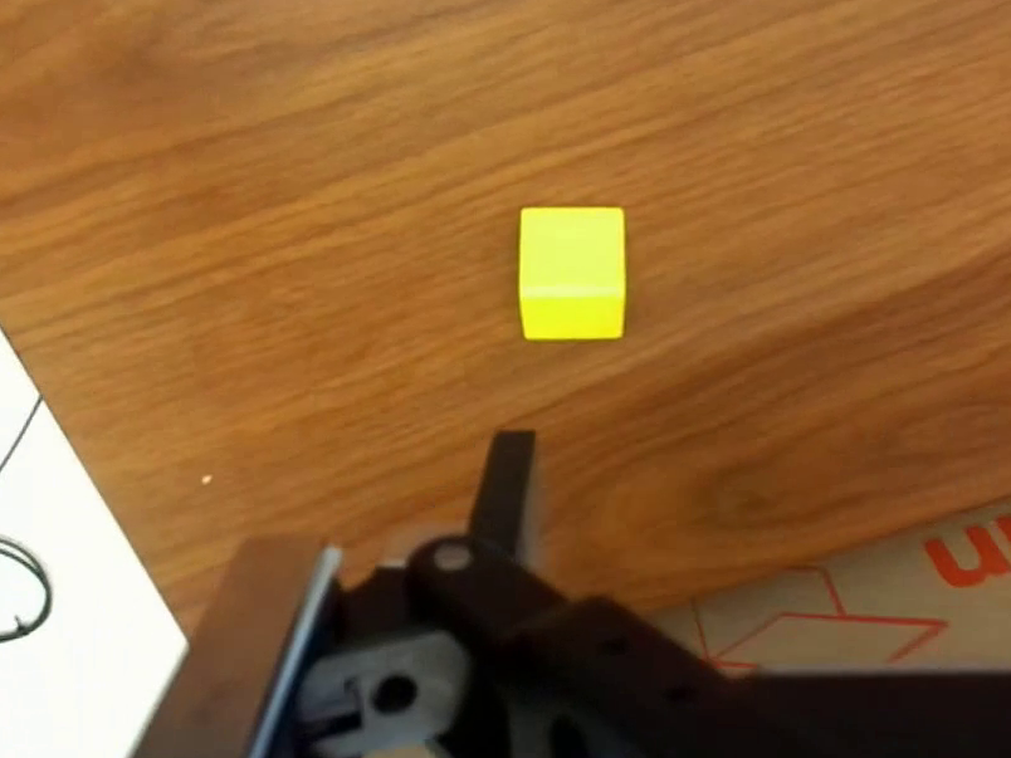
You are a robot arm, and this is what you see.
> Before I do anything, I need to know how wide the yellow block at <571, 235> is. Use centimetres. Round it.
3 centimetres
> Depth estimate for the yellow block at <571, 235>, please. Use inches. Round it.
10 inches
